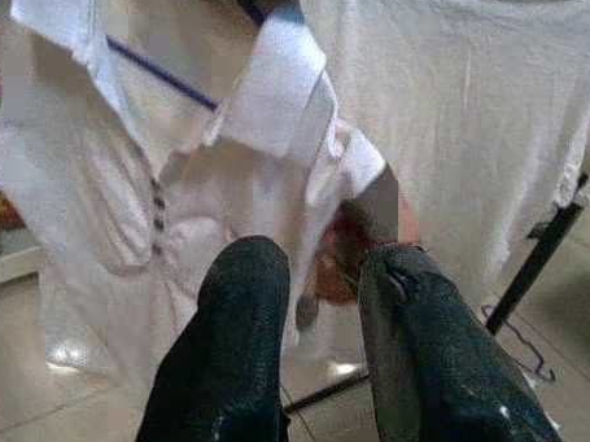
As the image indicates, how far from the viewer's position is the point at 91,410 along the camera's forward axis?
884 millimetres

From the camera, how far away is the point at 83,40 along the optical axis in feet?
1.07

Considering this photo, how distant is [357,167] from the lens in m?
0.30

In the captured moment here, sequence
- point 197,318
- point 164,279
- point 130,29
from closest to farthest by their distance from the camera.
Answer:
point 197,318
point 130,29
point 164,279

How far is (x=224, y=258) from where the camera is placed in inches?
3.68

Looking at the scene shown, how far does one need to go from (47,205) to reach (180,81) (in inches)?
7.56

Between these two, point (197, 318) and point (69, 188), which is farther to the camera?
point (69, 188)

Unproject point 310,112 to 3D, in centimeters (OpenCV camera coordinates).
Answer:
(0.9, -6.1, 29.4)

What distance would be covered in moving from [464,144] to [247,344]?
0.50 metres

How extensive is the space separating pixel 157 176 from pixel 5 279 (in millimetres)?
748

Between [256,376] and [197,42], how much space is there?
1.051 ft

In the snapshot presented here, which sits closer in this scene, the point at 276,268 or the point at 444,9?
the point at 276,268

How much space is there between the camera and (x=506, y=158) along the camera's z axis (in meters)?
0.53

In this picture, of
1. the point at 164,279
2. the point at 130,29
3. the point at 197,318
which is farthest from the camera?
the point at 164,279

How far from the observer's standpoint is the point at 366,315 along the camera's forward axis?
0.10 meters

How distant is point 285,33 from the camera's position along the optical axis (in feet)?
0.89

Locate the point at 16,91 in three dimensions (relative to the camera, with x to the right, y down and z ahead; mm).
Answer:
(-222, -103, 408)

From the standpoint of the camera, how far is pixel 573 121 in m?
0.50

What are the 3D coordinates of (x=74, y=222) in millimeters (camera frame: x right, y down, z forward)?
(-202, 2, 473)

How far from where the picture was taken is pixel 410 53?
475 millimetres

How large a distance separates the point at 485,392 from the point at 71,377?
0.99 meters

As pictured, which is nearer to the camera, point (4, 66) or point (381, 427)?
point (381, 427)

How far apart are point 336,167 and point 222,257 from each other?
215 millimetres
